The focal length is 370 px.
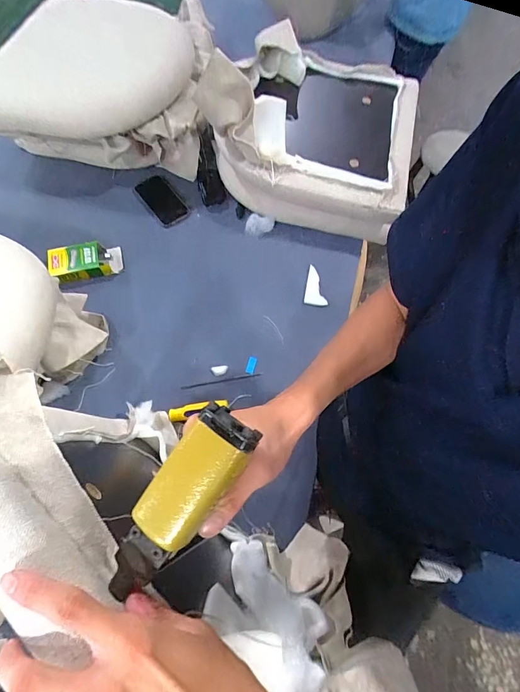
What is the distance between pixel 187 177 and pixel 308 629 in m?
0.985

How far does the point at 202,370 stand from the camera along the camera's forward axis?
0.758 meters

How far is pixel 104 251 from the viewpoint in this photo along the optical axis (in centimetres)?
85.7

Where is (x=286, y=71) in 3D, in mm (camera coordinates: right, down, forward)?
(59, -609, 818)

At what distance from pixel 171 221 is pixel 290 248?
1.041 feet

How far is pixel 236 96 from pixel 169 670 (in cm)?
80.6

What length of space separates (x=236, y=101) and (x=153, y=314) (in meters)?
0.452

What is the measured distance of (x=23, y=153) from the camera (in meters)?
0.995

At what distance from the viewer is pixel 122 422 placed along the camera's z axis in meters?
0.607

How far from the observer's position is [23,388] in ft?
0.976

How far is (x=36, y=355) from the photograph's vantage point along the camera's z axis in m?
0.581

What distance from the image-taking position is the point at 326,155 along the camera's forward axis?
0.861m

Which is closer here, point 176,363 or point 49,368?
point 49,368

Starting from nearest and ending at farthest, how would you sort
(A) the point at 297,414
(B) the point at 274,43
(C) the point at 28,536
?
(C) the point at 28,536 < (A) the point at 297,414 < (B) the point at 274,43

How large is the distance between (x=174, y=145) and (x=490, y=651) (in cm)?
175.9

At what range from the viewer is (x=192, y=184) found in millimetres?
929

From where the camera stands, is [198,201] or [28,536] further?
[198,201]

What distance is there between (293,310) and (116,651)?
2.238ft

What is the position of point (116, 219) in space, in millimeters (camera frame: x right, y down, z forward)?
(-381, -335, 968)

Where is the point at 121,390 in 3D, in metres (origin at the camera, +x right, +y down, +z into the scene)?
(-0.287, 0.092, 0.758)

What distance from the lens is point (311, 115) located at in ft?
2.757

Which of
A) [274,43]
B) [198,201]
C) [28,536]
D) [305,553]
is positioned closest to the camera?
[28,536]

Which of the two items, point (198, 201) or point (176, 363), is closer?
point (176, 363)
